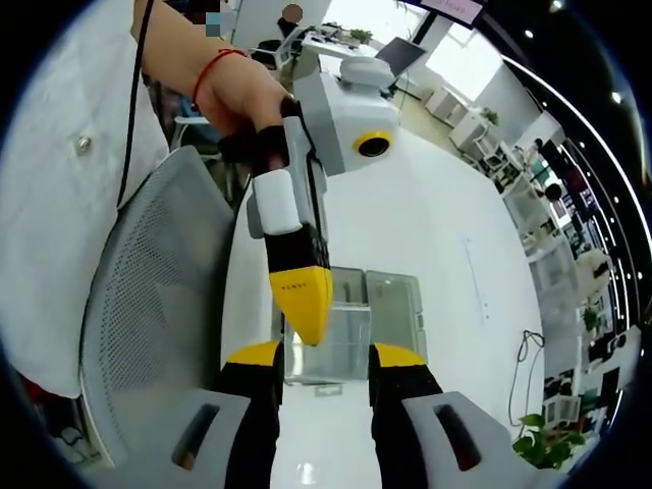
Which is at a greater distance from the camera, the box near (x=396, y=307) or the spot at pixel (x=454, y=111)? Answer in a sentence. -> That's the spot at pixel (x=454, y=111).
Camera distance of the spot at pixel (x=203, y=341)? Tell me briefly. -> Maybe 23.8 cm.
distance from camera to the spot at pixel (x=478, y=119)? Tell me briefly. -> 241.5 cm.
